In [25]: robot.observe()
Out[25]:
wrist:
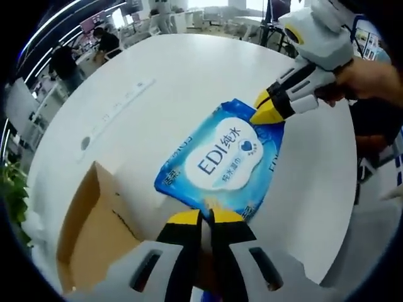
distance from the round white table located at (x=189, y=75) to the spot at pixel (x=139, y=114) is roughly 0.155 m
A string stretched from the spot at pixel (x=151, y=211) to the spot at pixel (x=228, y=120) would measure 0.169 m.
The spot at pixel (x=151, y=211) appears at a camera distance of 0.163 m.
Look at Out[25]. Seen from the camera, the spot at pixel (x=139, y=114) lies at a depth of 0.247 m.
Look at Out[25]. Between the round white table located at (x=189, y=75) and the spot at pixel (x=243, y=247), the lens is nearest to the spot at pixel (x=243, y=247).
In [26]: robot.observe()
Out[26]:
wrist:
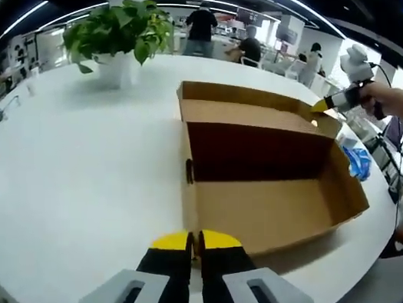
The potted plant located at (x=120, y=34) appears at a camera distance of 0.299 m.
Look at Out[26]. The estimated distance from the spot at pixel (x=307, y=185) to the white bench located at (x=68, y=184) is 0.422 m.
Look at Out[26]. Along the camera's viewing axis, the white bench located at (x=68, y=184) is 0.195 m out.
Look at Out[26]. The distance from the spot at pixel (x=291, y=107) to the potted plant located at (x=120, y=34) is 0.475 m.
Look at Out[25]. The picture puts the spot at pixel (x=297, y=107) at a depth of 0.117 m.
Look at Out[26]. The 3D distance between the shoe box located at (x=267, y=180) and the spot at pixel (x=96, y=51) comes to 0.522 m.
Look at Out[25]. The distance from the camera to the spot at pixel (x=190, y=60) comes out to 0.339 m.
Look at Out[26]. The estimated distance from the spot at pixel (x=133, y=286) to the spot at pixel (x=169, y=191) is 0.180 m.
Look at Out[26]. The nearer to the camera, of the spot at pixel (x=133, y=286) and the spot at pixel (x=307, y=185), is the spot at pixel (x=133, y=286).
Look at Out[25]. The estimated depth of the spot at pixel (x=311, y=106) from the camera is 0.105 m.
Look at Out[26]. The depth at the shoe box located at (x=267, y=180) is 0.251 m.
